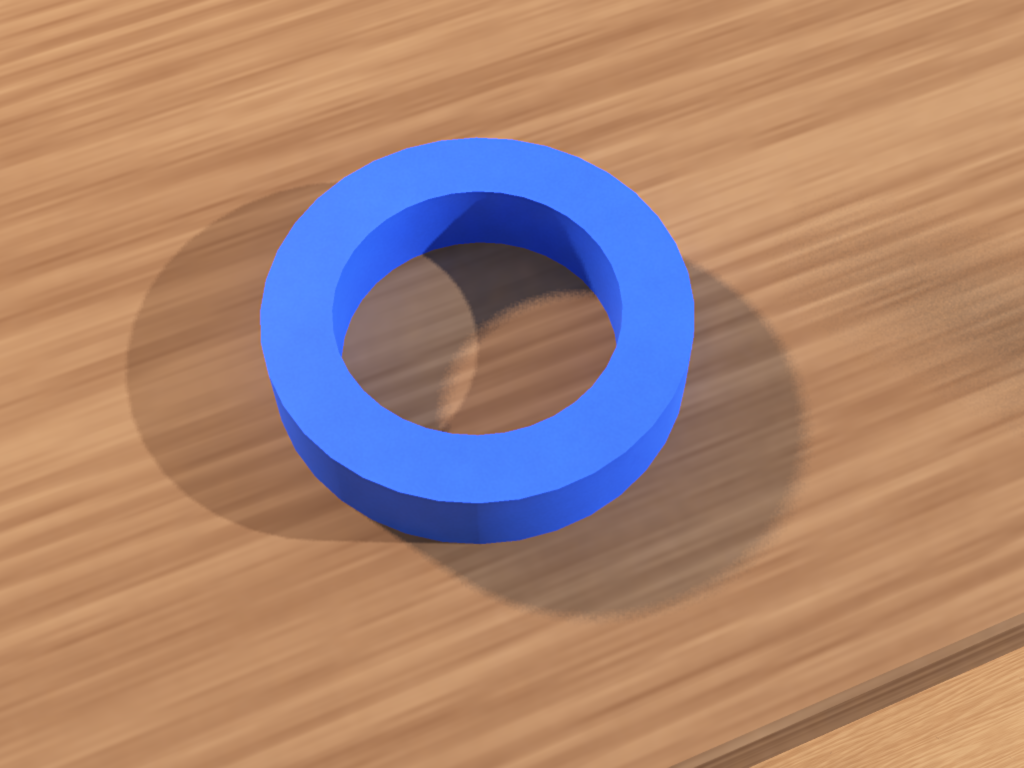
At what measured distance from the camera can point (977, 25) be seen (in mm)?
488

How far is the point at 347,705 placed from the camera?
37.9cm

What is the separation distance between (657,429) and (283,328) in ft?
0.329

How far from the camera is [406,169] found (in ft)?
1.415

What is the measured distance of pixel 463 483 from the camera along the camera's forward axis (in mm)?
382

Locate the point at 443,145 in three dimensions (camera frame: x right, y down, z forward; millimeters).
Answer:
(-19, -67, 435)

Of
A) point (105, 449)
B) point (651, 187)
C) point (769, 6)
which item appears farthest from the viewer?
point (769, 6)

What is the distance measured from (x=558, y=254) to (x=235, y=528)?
0.389 ft

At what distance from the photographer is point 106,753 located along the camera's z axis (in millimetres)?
373

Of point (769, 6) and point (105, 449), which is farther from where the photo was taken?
point (769, 6)

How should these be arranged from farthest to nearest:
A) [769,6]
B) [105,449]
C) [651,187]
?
1. [769,6]
2. [651,187]
3. [105,449]

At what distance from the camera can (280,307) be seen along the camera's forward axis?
0.409 m

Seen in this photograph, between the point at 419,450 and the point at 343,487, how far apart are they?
0.082ft

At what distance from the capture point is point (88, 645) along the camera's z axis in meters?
0.387

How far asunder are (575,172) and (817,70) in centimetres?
9.9

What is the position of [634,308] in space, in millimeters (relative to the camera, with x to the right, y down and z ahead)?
(32, -20, 408)

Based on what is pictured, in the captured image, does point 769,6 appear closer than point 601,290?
No

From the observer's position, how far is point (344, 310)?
426mm

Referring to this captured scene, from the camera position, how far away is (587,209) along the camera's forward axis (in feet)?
1.390

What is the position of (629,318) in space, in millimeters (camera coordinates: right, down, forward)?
(31, -17, 406)

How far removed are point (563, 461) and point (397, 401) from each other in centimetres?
5.9

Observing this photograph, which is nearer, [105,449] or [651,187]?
[105,449]

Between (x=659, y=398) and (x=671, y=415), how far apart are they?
0.51 inches
